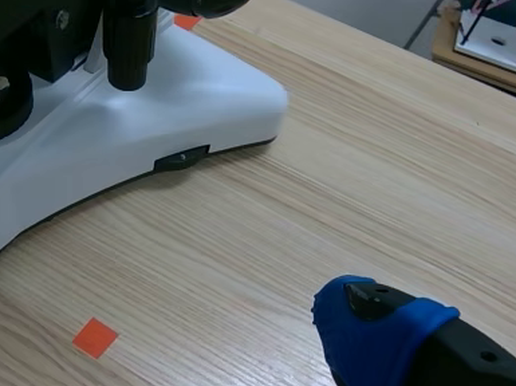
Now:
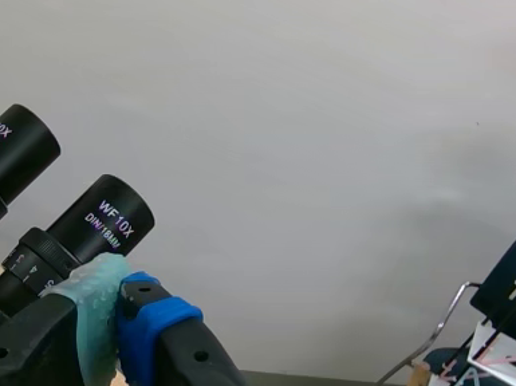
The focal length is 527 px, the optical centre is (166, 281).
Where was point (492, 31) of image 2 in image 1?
out of view
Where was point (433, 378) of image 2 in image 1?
[464, 13]
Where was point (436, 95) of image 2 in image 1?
out of view
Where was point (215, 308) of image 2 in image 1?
hidden
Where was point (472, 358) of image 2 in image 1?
out of view
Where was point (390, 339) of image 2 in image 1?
[407, 9]
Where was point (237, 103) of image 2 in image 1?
out of view
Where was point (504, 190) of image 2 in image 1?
out of view
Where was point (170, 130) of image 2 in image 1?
out of view
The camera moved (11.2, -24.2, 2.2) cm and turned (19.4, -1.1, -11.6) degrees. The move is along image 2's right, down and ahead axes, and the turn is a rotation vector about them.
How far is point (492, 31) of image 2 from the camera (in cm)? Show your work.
Match in image 1: out of view, so can't triangulate
Depth by eye ~ 89.4 cm
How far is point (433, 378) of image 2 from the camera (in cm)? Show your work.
Match in image 1: (464, 13)
Lens distortion: too large to triangulate
Depth by eye ~ 109.7 cm
